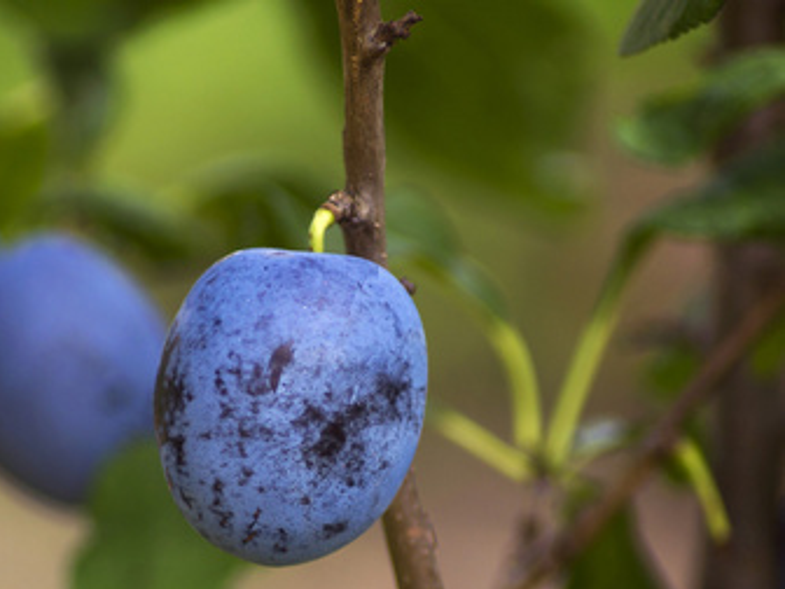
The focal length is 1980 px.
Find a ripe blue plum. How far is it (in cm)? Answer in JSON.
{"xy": [290, 400], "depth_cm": 27.6}
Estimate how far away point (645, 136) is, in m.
0.37
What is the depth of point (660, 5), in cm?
29.3
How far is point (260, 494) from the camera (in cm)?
27.7
